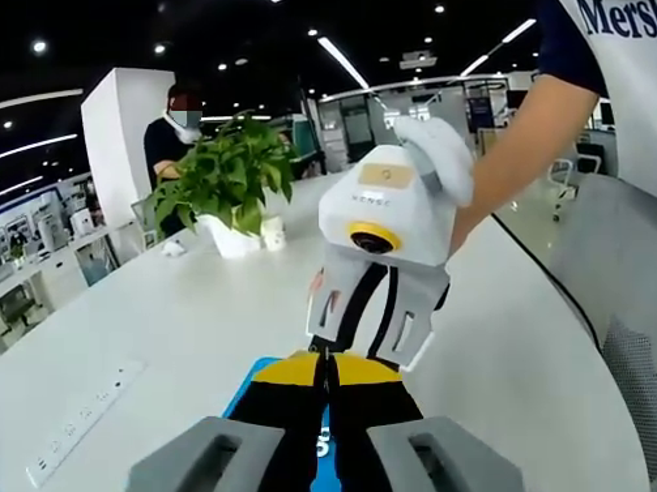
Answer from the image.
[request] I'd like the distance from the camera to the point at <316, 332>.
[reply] 18.1 centimetres
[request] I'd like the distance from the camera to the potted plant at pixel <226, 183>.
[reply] 55.4 centimetres
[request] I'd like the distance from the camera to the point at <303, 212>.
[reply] 97.2 centimetres
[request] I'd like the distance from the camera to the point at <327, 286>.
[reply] 18.9 centimetres
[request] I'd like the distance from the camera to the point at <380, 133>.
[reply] 495.6 centimetres
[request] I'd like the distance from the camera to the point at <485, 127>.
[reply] 462.6 centimetres
